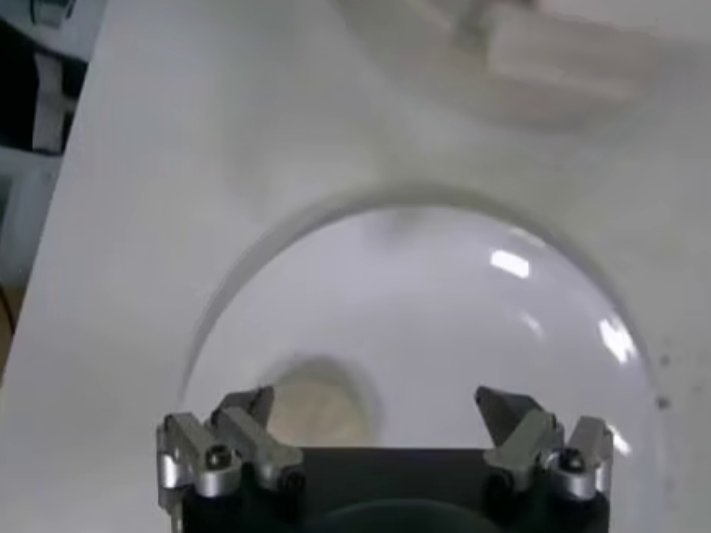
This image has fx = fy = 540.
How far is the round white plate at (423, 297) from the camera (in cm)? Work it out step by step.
True size ≈ 30.1 cm
Opposite edges: (250, 280), (661, 431)
Apparent size = √((661 - 250)² + (431 - 280)²) = 438 px
Depth = focal length · true size / apparent size = 540 · 30.1 / 438 = 37.1 cm
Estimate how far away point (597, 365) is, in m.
0.37
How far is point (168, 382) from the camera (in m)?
0.35
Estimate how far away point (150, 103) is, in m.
0.37
